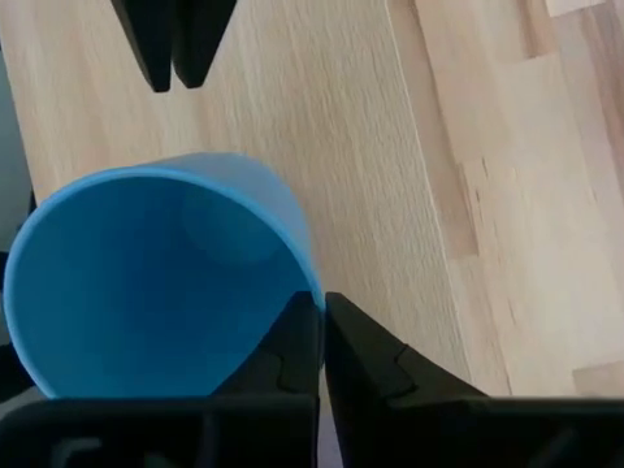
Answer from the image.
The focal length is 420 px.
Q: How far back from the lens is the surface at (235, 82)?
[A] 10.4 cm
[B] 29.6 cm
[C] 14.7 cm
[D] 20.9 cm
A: D
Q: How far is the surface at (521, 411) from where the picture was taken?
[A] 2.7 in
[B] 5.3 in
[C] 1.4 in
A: C
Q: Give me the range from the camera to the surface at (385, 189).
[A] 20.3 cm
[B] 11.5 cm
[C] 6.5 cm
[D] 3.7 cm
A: A
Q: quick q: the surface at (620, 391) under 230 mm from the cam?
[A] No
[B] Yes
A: A
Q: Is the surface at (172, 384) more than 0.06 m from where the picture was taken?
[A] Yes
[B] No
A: A
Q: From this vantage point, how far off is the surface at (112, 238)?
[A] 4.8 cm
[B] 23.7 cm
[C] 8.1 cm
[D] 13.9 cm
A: D
